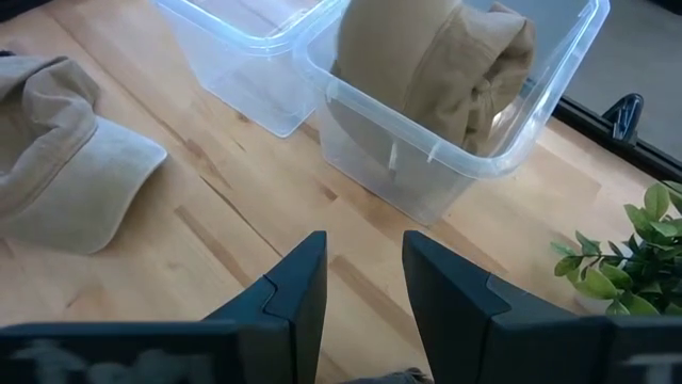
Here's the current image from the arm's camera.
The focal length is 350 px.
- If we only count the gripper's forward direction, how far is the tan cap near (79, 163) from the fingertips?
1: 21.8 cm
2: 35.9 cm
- 1: 21.8 cm
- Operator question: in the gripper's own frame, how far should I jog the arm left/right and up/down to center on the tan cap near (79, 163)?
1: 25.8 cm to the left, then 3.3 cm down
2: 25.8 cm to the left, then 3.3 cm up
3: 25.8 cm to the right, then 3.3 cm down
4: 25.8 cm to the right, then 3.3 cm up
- 1: 25.8 cm to the left, then 3.3 cm down
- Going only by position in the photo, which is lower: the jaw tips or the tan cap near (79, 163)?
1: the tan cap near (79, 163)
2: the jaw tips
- 2: the jaw tips
